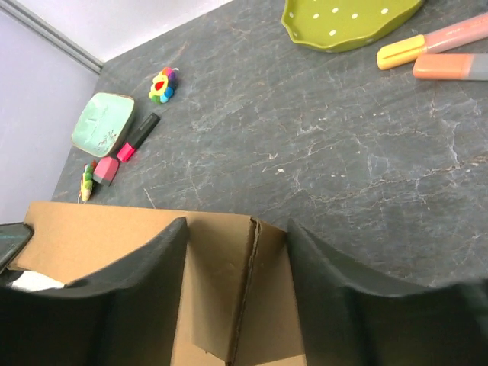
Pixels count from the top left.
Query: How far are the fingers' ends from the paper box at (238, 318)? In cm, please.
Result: 4.6 centimetres
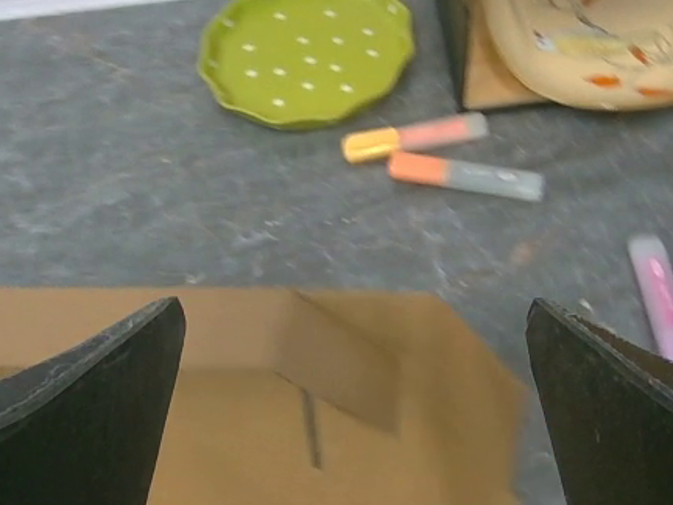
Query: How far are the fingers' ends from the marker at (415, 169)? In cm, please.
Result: 33.4 centimetres
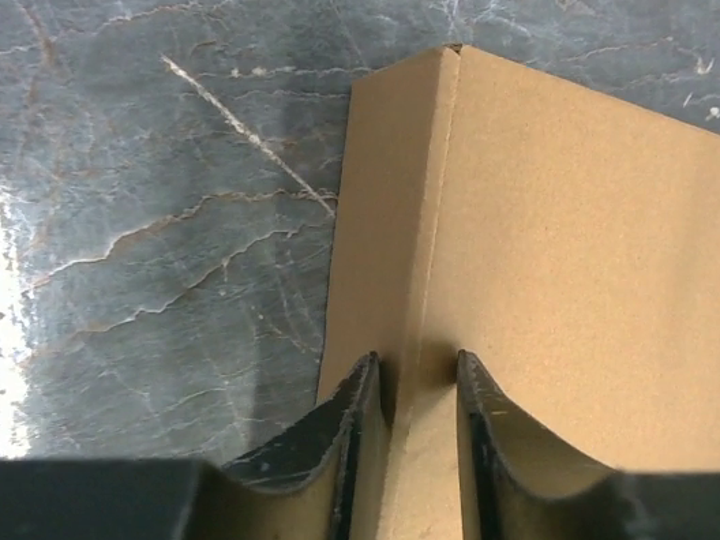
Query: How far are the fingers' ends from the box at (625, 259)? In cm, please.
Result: 7.8 centimetres
